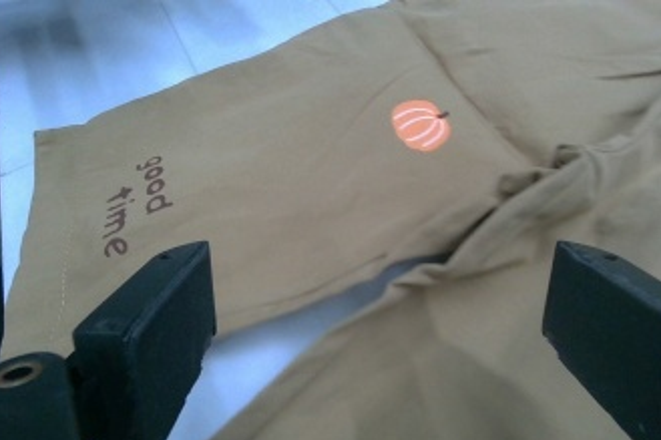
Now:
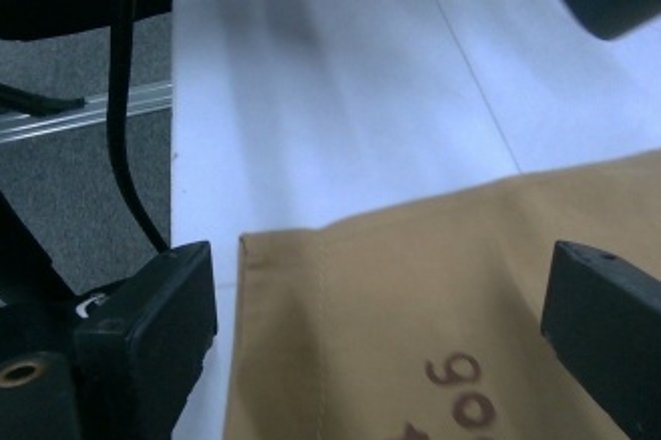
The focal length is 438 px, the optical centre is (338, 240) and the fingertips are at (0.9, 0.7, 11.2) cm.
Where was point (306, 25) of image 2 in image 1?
[76, 30]
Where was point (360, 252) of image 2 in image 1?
[106, 128]
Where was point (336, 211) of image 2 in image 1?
[93, 114]
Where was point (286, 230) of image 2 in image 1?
[62, 127]
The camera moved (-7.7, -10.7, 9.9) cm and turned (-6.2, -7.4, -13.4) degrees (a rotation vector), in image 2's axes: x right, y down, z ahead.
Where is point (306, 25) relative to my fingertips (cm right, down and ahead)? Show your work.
Match in image 1: (76, 30)
Lens distortion: small
With the camera's turn undone = (76, 30) rotated by (6.2, 7.4, 13.4) degrees = (193, -67)
Shift in x = 193 - 306 = -113 px
Pixels from centre = 193 - 338 = -145 px
Depth = (focal length · move right - pixels from centre · move ahead) / shift = (438 · (-7.7) - (-145) · 9.9) / (-113) = (-3372.6 - (-1435.5)) / (-113) = -1937.1 / (-113) = 17.1 cm
Right of the camera = (x - centre x) · depth / focal length = (306 - 338) · 17.1 / 438 = -1.2 cm
Down from the camera = (y - centre y) · depth / focal length = (25 - 240) · 17.1 / 438 = -8.4 cm
Offset = (right, down, depth) - fingertips = (-1.2, -8.4, 17.1) - (0.9, 0.7, 11.2) = (-2.1, -9.1, 5.9) cm
Between the fingers? no
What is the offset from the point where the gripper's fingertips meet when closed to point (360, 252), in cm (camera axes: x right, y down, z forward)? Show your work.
Match in image 1: (106, 128)
Lens distortion: small
With the camera's turn undone = (106, 128) rotated by (6.2, 7.4, 13.4) degrees = (203, 40)
Shift in y = 40 - 252 = -212 px
Pixels from centre = 40 - 240 = -200 px
Depth = (focal length · move down - pixels from centre · move ahead) / shift = (438 · (-10.7) - (-200) · 9.9) / (-212) = (-4686.6 - (-1980)) / (-212) = -2706.6 / (-212) = 12.8 cm
Right of the camera = (x - centre x) · depth / focal length = (360 - 338) · 12.8 / 438 = 0.6 cm
Down from the camera = (y - centre y) · depth / focal length = (252 - 240) · 12.8 / 438 = 0.4 cm
Offset = (right, down, depth) - fingertips = (0.6, 0.4, 12.8) - (0.9, 0.7, 11.2) = (-0.3, -0.3, 1.6) cm
Between the fingers? no
